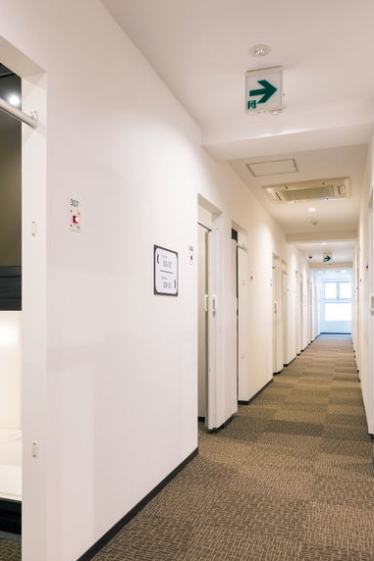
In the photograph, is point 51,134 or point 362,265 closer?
point 51,134

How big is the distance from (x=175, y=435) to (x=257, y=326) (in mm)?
3816

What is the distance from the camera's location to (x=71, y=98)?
245 centimetres

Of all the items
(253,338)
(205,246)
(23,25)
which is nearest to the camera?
(23,25)

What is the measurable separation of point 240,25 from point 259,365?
5.36 m

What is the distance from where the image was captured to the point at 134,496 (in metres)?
3.13

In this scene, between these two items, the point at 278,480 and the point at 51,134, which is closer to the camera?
the point at 51,134

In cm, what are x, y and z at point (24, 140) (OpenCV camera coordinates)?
(-76, -65, 226)

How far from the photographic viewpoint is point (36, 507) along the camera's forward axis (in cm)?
221

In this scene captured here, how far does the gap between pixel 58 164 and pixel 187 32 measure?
143 cm

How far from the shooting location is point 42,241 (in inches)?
87.3

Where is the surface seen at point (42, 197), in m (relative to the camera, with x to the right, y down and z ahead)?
(-0.65, -0.38, 2.22)

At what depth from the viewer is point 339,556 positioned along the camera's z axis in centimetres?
267

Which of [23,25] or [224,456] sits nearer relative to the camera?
[23,25]

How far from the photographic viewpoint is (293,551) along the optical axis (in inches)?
107

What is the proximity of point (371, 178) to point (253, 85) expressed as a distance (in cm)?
176

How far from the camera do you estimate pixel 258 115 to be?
433 centimetres

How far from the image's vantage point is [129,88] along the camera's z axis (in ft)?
10.3

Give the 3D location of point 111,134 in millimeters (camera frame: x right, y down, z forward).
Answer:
(-445, -853, 2880)

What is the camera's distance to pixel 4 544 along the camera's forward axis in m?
2.75

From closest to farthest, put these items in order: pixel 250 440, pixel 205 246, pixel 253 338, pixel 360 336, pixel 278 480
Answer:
pixel 278 480 → pixel 250 440 → pixel 205 246 → pixel 253 338 → pixel 360 336

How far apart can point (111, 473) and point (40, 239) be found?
143 centimetres

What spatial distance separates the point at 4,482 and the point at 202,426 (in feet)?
9.69
